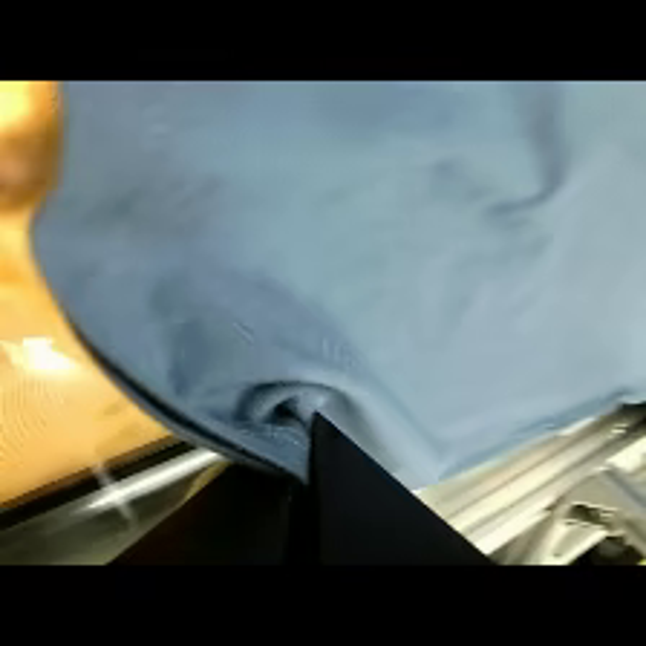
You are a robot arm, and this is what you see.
the point at (641, 511) z-depth	36.4 cm
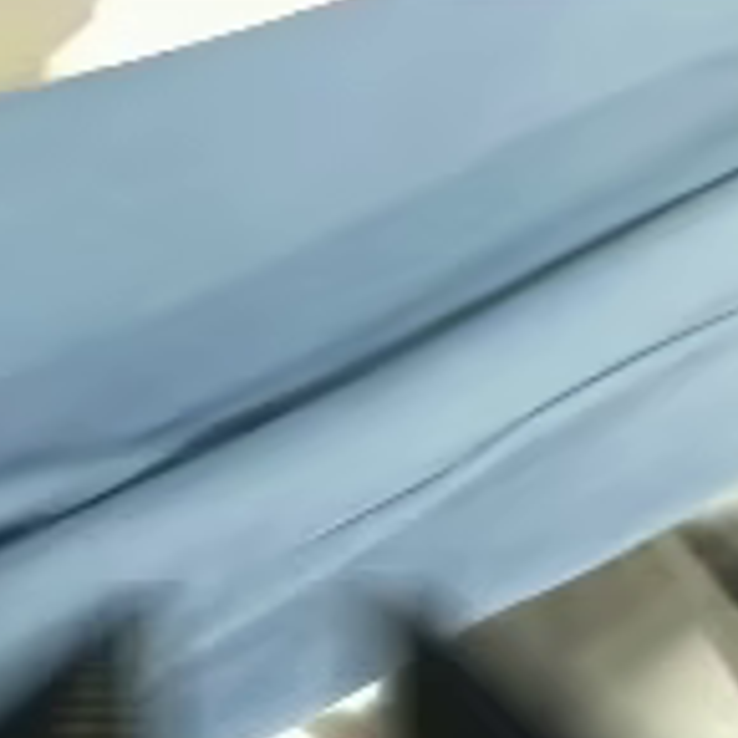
the point at (664, 572) z-depth	45.4 cm
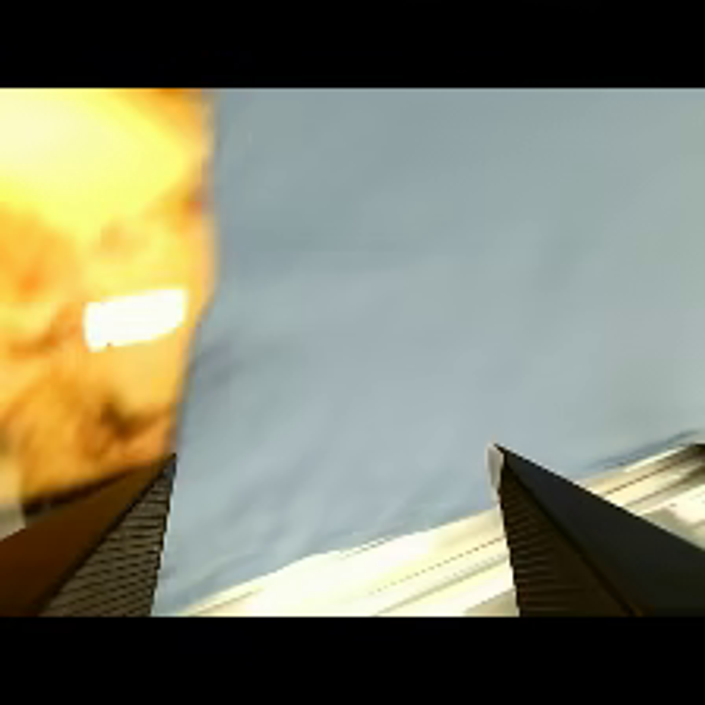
the point at (470, 243) z-depth	25.0 cm
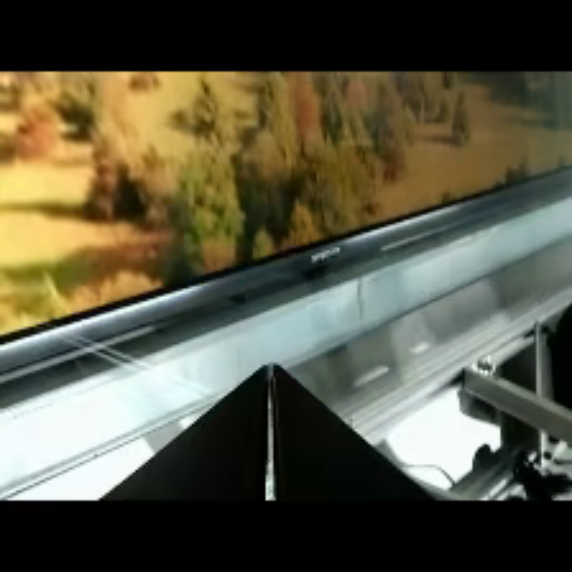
the point at (123, 167) z-depth	32.1 cm
